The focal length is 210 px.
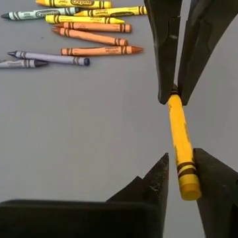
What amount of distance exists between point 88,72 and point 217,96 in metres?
0.144

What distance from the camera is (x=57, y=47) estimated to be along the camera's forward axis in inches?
10.25

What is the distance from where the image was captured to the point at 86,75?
0.245 meters

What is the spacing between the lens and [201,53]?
0.373ft

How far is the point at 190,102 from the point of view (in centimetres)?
21.8

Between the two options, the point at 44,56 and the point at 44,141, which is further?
the point at 44,56

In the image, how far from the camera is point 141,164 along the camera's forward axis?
20.9cm

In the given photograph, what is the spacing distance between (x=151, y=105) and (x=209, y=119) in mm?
62

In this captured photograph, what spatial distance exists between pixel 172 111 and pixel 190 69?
0.027 metres

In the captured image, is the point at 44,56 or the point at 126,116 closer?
the point at 126,116

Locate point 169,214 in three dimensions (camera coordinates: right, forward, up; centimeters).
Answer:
(4.7, 19.2, -8.9)

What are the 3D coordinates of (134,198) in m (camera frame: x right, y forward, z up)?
(0.004, 0.057, -0.021)

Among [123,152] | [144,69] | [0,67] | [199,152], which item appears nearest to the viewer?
[199,152]

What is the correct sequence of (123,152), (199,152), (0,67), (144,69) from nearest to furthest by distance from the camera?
(199,152) → (123,152) → (144,69) → (0,67)

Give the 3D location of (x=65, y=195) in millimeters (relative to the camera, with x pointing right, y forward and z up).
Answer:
(-49, 212, -73)

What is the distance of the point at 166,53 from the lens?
0.383 feet

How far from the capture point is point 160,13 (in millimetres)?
107

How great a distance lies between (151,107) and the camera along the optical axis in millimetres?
223

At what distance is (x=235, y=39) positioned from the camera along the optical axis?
0.231 meters

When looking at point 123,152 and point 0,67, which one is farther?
point 0,67

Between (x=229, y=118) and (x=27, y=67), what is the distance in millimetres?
228

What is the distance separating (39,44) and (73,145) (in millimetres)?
129

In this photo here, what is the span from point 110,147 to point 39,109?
87 mm
